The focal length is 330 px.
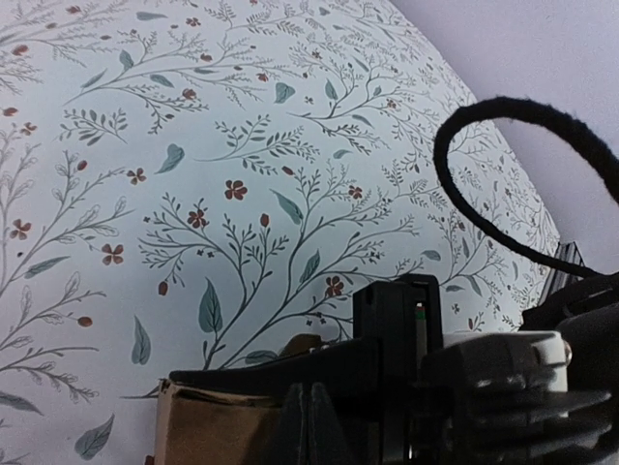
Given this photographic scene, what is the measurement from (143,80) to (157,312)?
179 mm

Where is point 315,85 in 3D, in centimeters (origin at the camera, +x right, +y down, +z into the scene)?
(0.9, -14.5, 31.6)

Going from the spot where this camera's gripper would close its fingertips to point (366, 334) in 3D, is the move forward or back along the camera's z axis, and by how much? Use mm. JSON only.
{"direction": "forward", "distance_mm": 28}

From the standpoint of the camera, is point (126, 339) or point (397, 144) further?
point (397, 144)

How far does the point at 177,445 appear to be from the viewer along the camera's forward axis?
0.102 m

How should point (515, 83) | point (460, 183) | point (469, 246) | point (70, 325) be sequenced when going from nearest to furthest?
point (70, 325) < point (469, 246) < point (460, 183) < point (515, 83)

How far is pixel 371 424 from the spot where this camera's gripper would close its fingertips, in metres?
0.026

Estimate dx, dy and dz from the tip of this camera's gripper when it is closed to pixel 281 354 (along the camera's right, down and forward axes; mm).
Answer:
(-15, 24, 97)

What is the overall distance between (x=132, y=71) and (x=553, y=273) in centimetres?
61.1

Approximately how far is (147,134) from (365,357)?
0.657 ft

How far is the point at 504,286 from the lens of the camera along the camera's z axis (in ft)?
1.097

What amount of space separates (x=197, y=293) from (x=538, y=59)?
678mm

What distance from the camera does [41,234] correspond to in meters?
0.149

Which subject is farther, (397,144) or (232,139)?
(397,144)

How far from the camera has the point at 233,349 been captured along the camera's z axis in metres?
0.179

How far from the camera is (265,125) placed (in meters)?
0.261

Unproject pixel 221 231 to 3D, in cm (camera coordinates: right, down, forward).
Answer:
(-5.5, 0.2, 20.6)

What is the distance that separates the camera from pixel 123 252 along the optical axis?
0.171m

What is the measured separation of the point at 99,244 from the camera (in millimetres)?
166

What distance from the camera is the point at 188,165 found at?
21.4 centimetres

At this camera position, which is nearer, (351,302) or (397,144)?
(351,302)

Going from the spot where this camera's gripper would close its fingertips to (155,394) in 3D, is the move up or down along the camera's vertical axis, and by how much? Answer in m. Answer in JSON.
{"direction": "down", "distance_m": 0.036}

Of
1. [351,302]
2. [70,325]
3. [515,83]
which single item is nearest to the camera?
[70,325]

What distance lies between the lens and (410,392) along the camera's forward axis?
0.102 metres

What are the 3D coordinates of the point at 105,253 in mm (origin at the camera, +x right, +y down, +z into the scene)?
(-116, 15, 166)

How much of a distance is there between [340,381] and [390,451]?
3.2 centimetres
